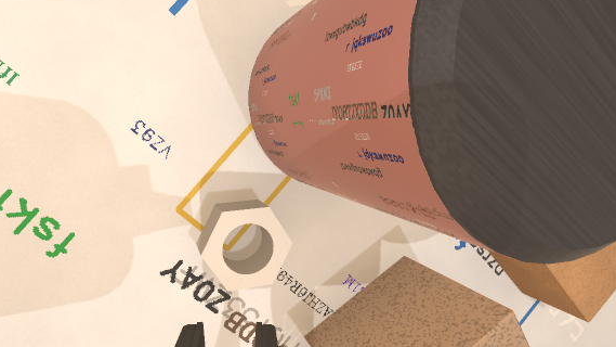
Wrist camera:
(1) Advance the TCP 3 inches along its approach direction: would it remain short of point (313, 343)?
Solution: no
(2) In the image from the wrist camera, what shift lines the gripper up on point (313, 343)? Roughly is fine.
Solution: 1 inch right, 2 inches down
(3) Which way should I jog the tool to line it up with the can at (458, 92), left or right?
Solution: right
